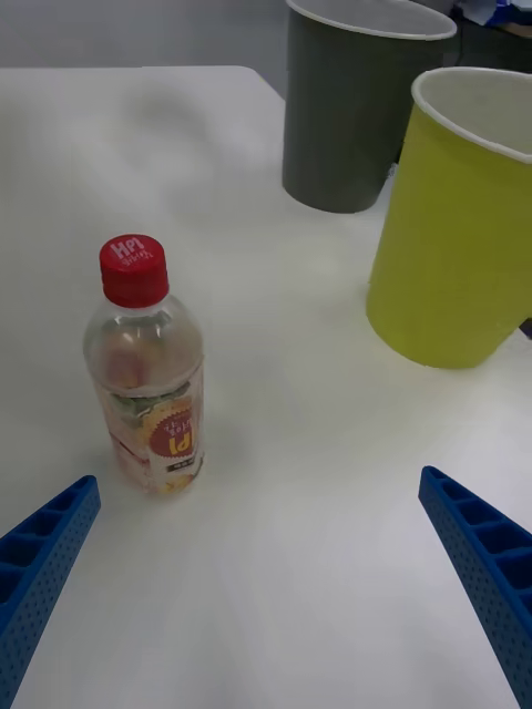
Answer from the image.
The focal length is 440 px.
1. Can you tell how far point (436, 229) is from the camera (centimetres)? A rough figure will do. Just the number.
36
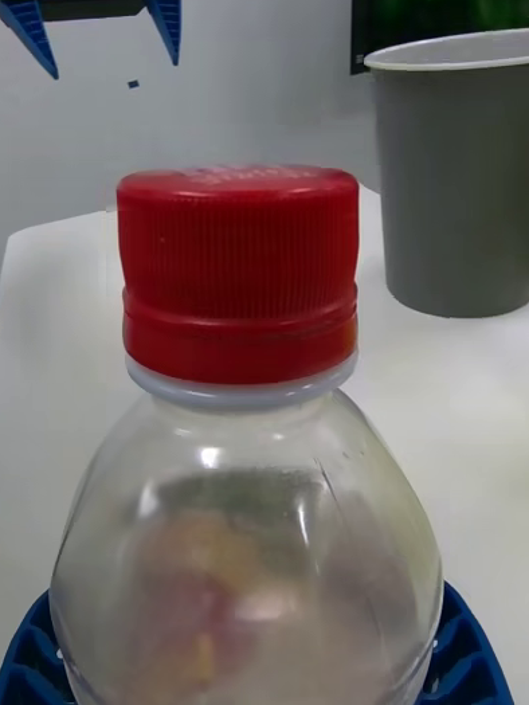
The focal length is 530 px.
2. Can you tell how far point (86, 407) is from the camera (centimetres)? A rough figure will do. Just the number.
48
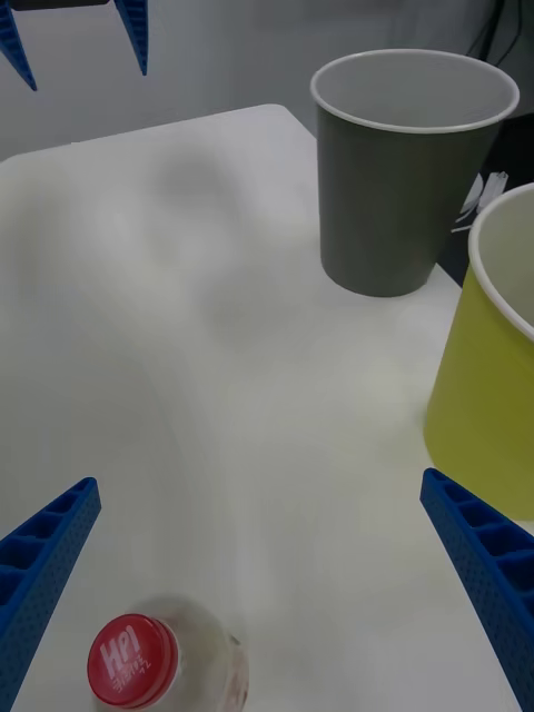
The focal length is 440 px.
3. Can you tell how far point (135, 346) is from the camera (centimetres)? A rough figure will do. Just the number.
54
